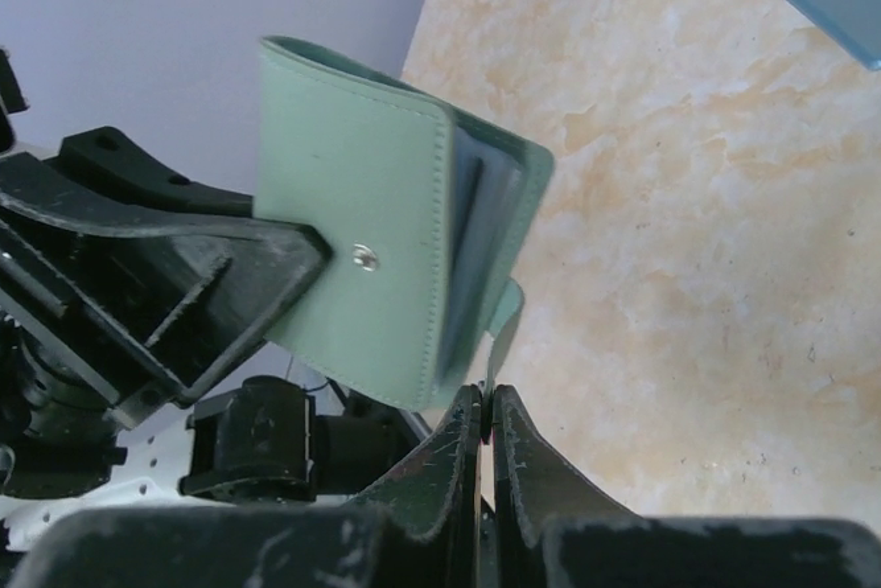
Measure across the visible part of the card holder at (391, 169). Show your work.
Real span ≈ 8.1 cm
Edges: (255, 202), (514, 260)
Span in pixels = √((514 − 255)² + (260 − 202)²) = 265 px
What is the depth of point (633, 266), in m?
0.31
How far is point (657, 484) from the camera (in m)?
0.27
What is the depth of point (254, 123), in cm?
59.5
